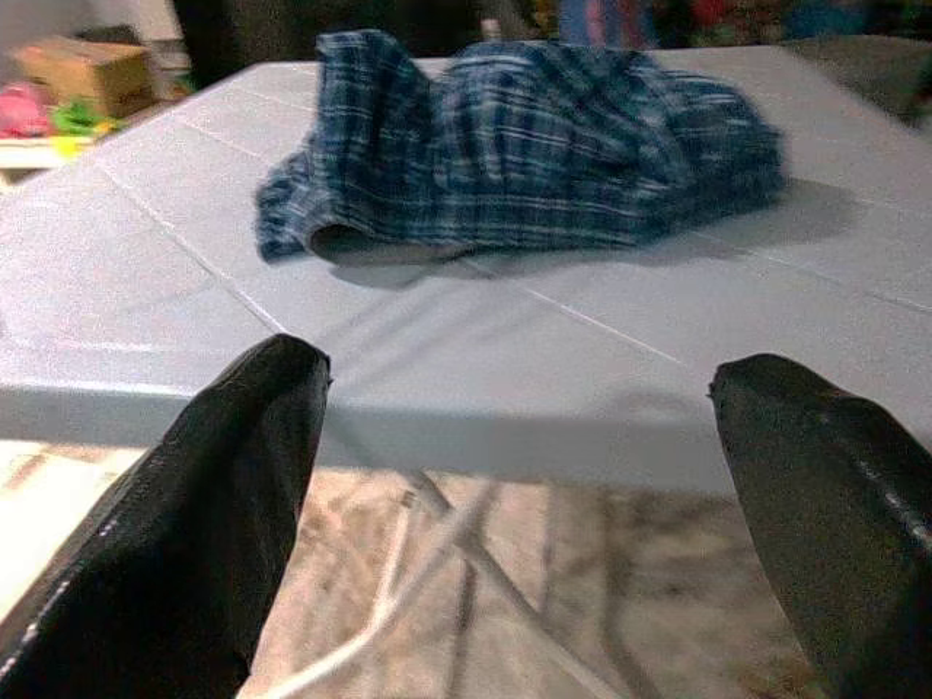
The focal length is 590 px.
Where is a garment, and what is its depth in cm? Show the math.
Position in the image: (524, 147)
Edge pixels: (302, 146), (781, 138)
Apparent span = sqrt((781 - 302)**2 + (146 - 138)**2) = 479 px
Actual span ~ 24.8 cm
Distance from the camera = focal length * actual span / apparent span = 590 * 24.8 / 479 = 30.5 cm
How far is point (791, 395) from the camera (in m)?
0.081
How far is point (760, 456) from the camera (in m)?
0.087
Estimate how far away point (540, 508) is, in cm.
103.5
